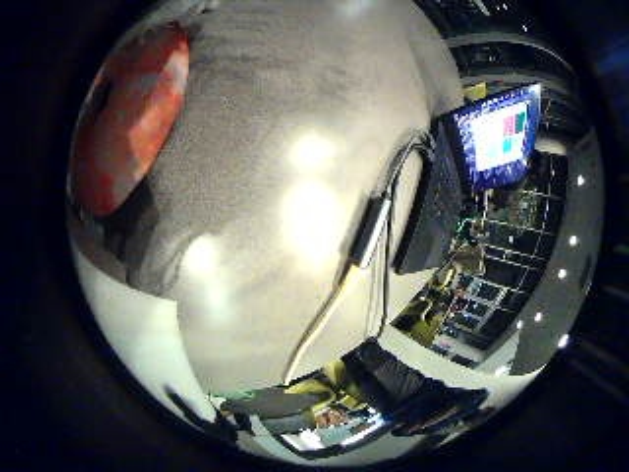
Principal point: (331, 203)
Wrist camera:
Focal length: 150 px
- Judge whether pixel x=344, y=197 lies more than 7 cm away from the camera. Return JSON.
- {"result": true}
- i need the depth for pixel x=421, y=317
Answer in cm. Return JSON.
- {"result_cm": 150.7}
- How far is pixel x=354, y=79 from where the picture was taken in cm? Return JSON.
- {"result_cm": 10.5}
